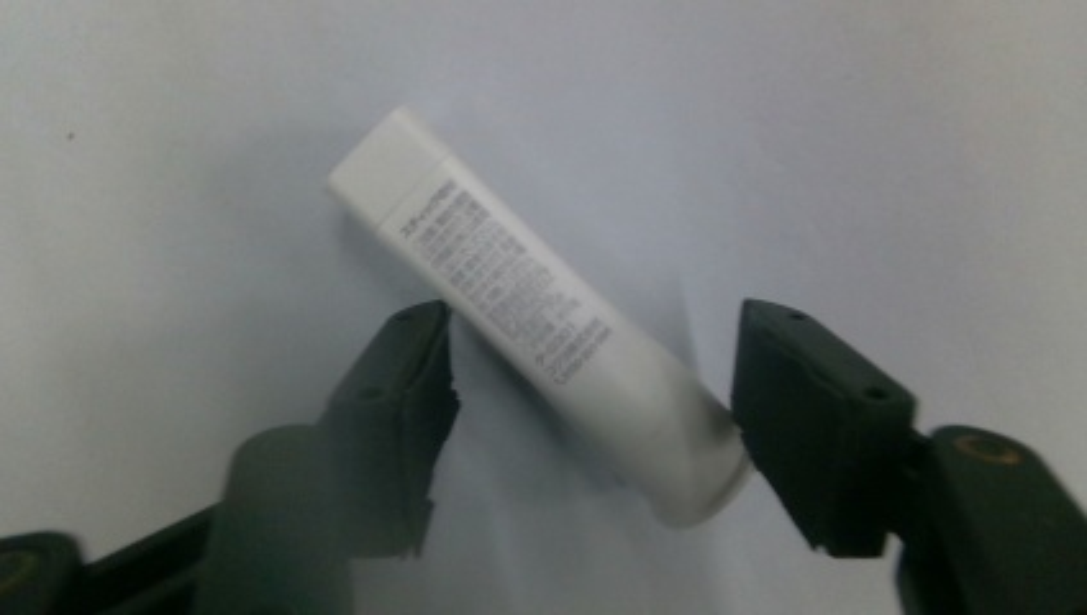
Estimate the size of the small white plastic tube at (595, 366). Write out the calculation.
True size ≈ 8.9 cm
Edges: (367, 137), (727, 498)
Size in the image = sqrt((727 - 367)^2 + (498 - 137)^2) = 510 px
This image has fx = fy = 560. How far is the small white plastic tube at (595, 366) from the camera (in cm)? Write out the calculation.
Distance = focal length * true size / size in the image = 560 * 8.9 / 510 = 9.8 cm
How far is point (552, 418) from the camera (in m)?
0.12
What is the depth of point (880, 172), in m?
0.13
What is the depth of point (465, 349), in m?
0.12
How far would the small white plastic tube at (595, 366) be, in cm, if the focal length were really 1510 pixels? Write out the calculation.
Distance = focal length * true size / size in the image = 1510 * 8.9 / 510 = 26.4 cm
